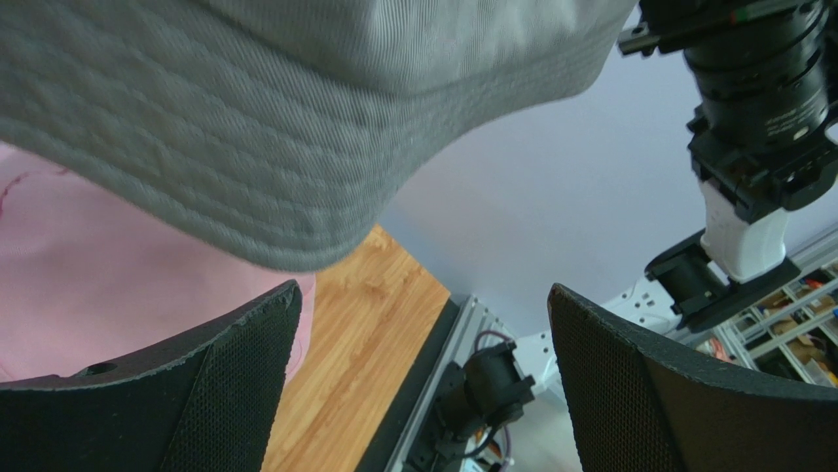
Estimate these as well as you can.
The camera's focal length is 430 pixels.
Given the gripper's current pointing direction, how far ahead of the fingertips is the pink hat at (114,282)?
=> roughly 0.020 meters
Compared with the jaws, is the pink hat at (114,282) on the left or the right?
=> left
